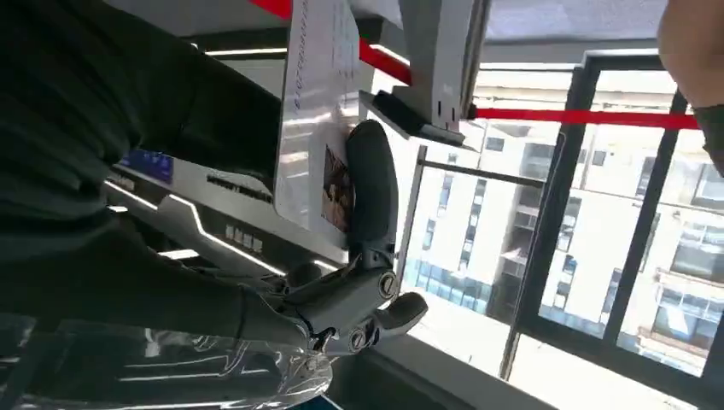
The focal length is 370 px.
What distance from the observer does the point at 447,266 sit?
3713mm

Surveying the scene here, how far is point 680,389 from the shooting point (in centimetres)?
258.8

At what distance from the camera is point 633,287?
2.824 meters

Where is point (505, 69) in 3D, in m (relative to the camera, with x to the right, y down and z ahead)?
(1.259, -1.221, 3.250)

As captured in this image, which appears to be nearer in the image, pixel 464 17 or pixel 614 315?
pixel 464 17

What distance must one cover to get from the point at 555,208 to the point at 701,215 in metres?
0.950

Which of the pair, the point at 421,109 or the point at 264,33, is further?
the point at 264,33

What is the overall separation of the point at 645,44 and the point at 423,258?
250.0 cm

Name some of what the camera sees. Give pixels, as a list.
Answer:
- card (319, 129)

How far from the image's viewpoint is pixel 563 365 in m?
3.062

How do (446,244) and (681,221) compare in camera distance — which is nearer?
(681,221)

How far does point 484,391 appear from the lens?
2.892 metres

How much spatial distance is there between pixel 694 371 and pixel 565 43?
8.551 ft

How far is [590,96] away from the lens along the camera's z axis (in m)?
2.904

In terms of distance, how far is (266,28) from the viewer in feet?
11.806

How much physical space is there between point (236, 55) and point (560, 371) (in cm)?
431.4

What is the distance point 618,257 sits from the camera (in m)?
2.899

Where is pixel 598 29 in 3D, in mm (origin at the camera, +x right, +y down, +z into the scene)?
(1601, -1213, 2487)
